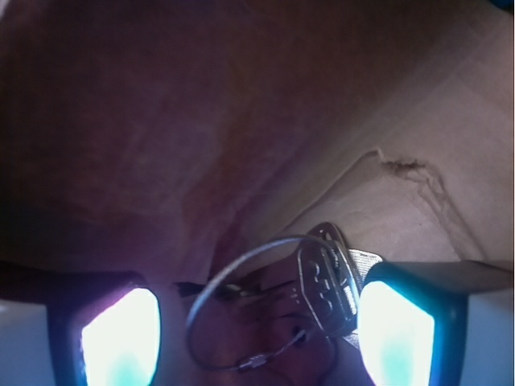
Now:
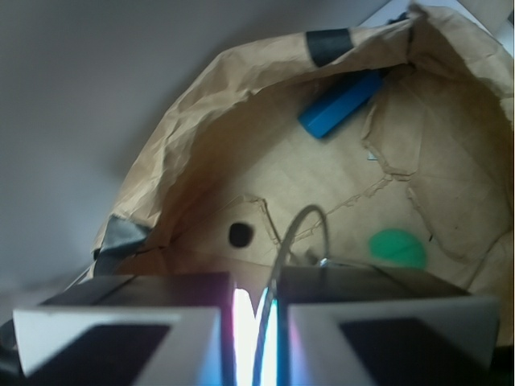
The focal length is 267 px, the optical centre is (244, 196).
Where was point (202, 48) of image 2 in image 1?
out of view
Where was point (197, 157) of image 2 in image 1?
[251, 58]
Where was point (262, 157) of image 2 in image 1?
[413, 69]
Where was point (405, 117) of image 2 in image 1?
out of view
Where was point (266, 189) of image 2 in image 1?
[436, 141]
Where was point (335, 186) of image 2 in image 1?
out of view
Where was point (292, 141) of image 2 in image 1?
[481, 22]
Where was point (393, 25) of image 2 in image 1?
out of view
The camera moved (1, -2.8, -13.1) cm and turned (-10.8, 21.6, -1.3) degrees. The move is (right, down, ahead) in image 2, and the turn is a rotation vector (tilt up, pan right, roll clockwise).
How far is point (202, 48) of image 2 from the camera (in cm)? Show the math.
Match in image 1: out of view, so can't triangulate
Estimated depth ~ 13.6 cm
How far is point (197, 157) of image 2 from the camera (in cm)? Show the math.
Match in image 1: (251, 58)
Lens distortion: small
With the camera's turn undone = (251, 58) rotated by (10.8, -21.6, 1.3) degrees = (144, -28)
Shift in y = -28 - 157 = -185 px
Pixels from centre = -28 - 196 = -224 px
Depth = (focal length * move down - pixels from centre * move ahead) / shift = (267 * (-2.8) - (-224) * (-13.1)) / (-185) = (-747.6 - 2934.4) / (-185) = -3682 / (-185) = 19.9 cm
